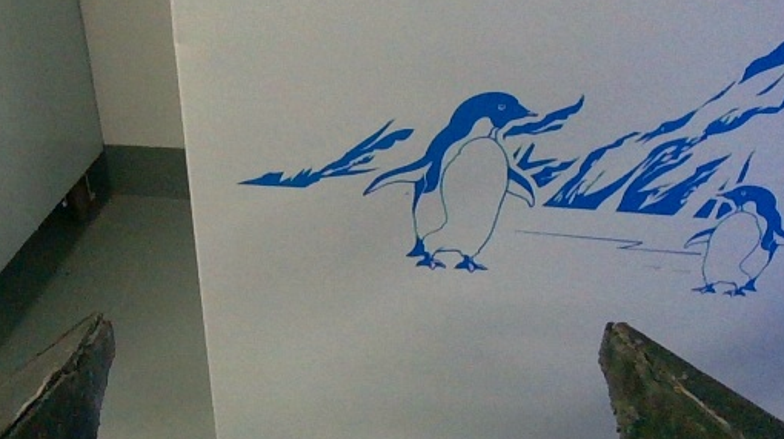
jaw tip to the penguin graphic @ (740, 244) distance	367 mm
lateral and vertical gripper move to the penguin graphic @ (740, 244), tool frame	256 mm right / 131 mm down
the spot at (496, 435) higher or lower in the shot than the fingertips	lower
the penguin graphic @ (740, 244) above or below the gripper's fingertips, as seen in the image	above
